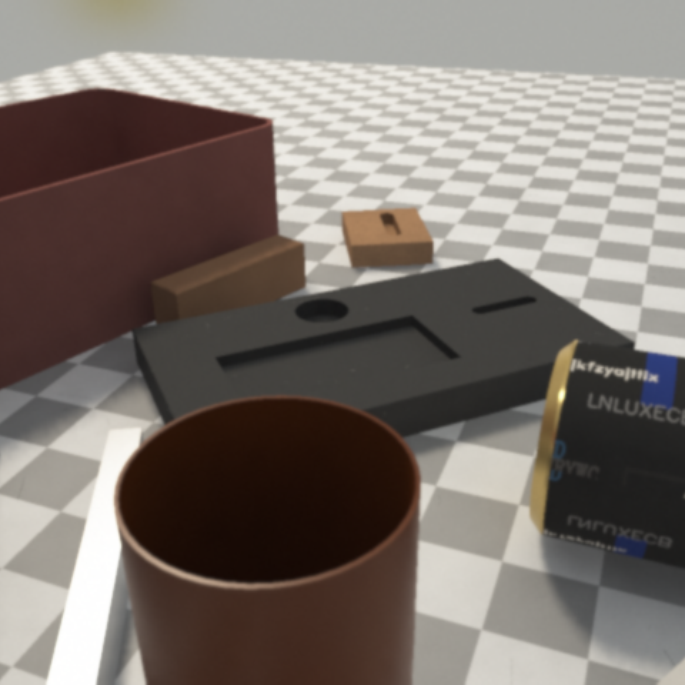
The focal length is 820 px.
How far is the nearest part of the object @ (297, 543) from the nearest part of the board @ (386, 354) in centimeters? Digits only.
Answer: 7.4
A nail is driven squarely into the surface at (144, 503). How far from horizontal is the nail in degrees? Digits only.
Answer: 0
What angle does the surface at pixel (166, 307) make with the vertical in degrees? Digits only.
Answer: 0
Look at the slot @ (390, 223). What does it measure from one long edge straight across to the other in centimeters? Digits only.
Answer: 0.9
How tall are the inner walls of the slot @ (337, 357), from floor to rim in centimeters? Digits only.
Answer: 0.6
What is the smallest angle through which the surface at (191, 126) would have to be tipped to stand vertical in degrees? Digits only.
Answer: 0
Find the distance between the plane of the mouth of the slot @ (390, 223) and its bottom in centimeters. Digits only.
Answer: 0.8
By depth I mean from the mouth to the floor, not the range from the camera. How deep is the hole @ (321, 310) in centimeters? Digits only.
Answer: 0.9
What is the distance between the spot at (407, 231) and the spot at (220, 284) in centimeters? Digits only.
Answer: 13.9
